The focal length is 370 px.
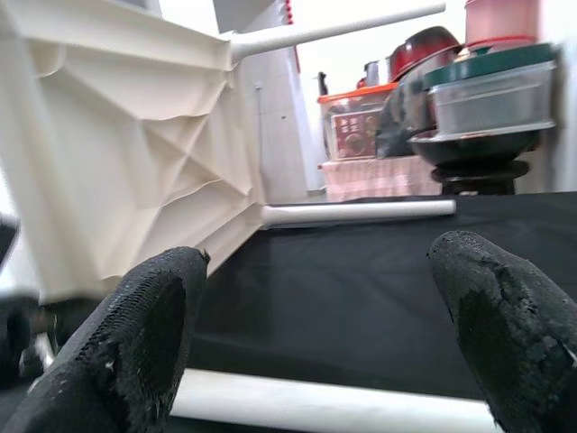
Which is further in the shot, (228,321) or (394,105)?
(394,105)

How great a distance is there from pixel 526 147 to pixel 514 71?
0.22 m

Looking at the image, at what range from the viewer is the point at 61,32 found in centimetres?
28.7

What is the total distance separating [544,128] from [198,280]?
1.15 m

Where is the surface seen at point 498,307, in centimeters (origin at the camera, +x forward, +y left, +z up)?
(6.9, -4.0, -1.8)

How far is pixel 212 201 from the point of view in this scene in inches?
21.75

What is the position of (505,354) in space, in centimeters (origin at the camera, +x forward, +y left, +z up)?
(6.8, -4.0, -2.6)

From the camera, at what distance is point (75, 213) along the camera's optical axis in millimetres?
299

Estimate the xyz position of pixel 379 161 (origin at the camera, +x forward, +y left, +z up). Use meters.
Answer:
(1.438, -0.355, 0.207)

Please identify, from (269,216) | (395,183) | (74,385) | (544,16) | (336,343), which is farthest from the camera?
(395,183)

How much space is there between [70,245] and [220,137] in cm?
30.2

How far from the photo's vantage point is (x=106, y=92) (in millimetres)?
333

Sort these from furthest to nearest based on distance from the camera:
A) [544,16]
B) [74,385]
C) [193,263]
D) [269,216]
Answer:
[544,16], [269,216], [193,263], [74,385]

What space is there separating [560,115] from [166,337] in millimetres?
1140

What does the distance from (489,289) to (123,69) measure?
1.266 feet

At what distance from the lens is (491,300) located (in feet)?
0.23

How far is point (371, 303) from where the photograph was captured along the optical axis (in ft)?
1.36

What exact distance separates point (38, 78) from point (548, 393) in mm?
333

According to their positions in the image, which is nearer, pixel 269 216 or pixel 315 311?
pixel 315 311

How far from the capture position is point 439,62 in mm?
1318

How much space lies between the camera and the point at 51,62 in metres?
0.29

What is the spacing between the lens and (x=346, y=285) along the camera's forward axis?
1.536 feet

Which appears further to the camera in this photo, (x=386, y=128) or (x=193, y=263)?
(x=386, y=128)
